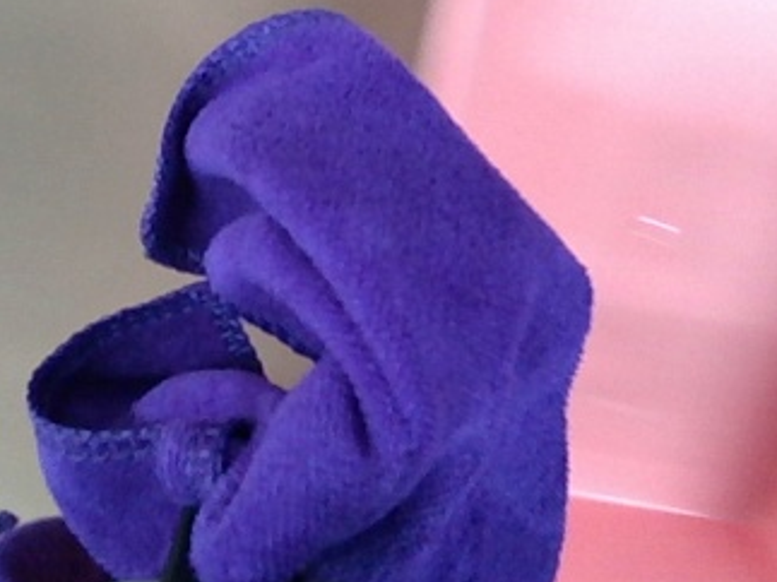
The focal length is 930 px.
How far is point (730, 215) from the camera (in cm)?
40.4
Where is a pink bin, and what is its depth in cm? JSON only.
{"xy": [768, 63], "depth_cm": 37.9}
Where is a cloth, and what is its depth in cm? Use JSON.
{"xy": [345, 224], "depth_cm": 14.0}
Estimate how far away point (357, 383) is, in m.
0.136
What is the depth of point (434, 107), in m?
0.153
